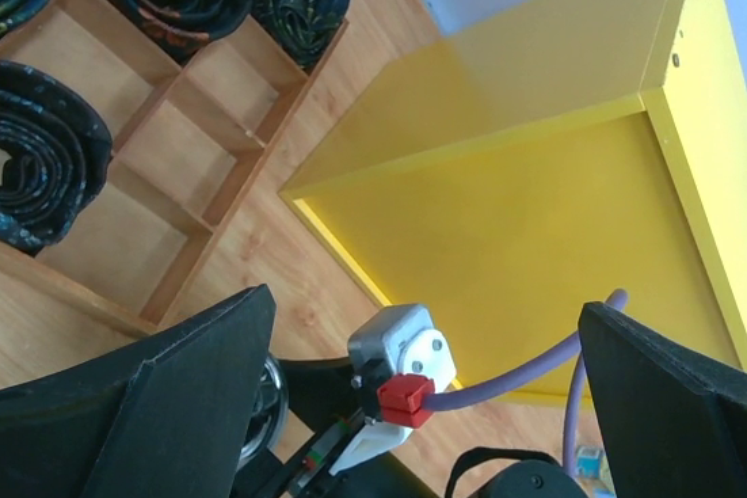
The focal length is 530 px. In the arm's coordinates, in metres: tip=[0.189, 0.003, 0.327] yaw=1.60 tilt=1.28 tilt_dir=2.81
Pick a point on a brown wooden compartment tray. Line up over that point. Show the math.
Brown wooden compartment tray: at (194, 126)
Going straight down, the gripper lands at: (61, 336)
Gap right in the picture ≈ 0.064 m
Gap up in the picture ≈ 0.175 m
Picture right, in the arm's axes = (cos(yaw), sin(yaw)) = (cos(1.60), sin(1.60)) = (-0.029, 1.000)
Picture up, in the arm's axes = (-sin(yaw), cos(yaw)) = (-1.000, -0.029)
Move = gap right × picture right + gap up × picture up = 0.064 × (-0.029, 1.000) + 0.175 × (-1.000, -0.029) = (-0.177, 0.059) m
Target = tip + move = (0.189, 0.003) + (-0.177, 0.059) = (0.012, 0.062) m
Length of the move = √((-0.177)² + 0.059²) = 0.187 m
Already lined up (within 0.02 m)? 0.187 ≥ 0.02, so no
